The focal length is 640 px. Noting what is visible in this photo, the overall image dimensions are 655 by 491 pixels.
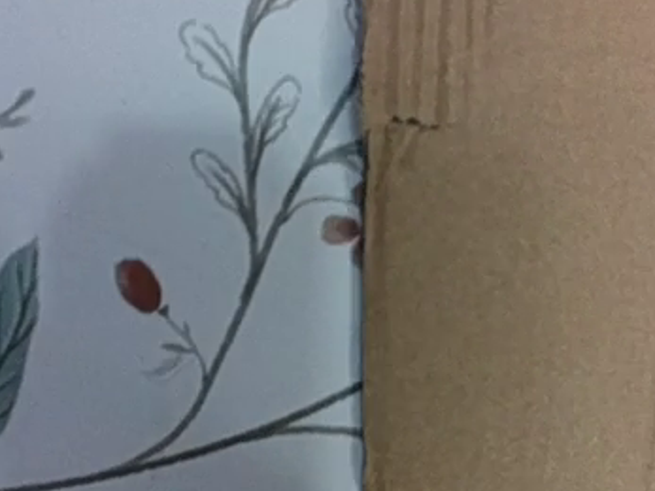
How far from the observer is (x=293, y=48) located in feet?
0.285

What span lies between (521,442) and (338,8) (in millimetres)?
71

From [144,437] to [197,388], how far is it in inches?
0.44

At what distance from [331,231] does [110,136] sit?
0.110 ft

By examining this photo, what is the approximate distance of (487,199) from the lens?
0.091 metres

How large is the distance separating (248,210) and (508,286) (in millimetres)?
39

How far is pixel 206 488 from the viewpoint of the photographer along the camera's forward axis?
0.297ft

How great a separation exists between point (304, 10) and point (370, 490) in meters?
0.071

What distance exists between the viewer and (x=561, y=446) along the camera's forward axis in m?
0.096

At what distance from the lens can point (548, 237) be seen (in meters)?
0.093

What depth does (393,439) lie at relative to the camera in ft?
0.304

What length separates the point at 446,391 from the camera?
0.304 feet

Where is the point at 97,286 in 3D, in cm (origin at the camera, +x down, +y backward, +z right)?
(0.6, -8.6, -3.2)

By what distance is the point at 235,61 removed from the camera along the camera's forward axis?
0.086 meters

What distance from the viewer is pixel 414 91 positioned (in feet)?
0.290

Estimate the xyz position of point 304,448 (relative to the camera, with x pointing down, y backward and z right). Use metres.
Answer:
(0.030, -0.092, -0.003)

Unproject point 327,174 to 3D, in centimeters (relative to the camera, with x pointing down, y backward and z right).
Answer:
(-1.0, -8.9, 0.0)

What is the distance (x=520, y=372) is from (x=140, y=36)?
74 mm
